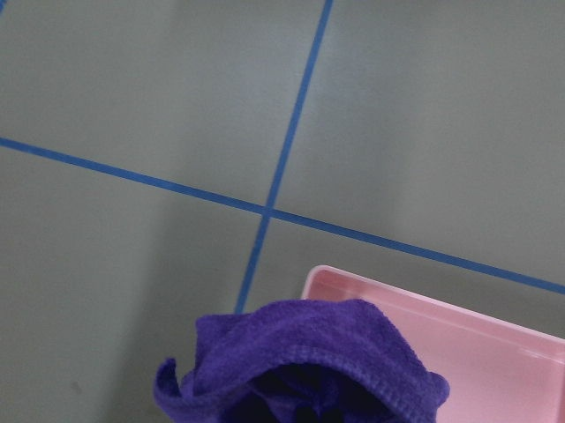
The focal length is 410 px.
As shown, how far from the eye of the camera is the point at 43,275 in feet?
1.486

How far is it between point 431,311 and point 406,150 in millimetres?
191

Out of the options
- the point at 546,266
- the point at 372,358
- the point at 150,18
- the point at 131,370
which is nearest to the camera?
the point at 372,358

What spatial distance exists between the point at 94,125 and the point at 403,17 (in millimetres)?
412

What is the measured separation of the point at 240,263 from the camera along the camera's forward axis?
46.3cm

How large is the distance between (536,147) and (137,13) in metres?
0.528

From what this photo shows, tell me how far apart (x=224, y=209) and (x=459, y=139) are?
11.74 inches

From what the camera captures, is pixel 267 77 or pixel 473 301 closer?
pixel 473 301

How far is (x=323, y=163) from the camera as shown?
1.605ft

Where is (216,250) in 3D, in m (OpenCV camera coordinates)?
(-0.076, 0.046, 0.465)

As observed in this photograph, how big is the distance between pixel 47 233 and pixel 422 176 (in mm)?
441

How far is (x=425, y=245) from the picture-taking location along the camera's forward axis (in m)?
0.475

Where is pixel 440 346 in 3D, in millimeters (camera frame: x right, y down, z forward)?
(173, 151, 451)

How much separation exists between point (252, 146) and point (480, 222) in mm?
285

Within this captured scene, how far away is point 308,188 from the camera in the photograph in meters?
0.483

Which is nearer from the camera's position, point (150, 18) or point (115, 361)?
point (115, 361)

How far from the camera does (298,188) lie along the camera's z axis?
0.482 metres

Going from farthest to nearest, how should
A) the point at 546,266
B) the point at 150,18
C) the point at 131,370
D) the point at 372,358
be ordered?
the point at 150,18 > the point at 546,266 > the point at 131,370 > the point at 372,358

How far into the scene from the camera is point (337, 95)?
507 millimetres

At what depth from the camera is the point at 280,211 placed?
0.476 meters

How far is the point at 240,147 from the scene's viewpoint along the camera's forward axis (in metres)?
0.489

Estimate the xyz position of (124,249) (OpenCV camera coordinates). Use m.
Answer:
(-0.180, 0.045, 0.461)

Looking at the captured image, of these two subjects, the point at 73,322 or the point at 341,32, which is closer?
the point at 73,322
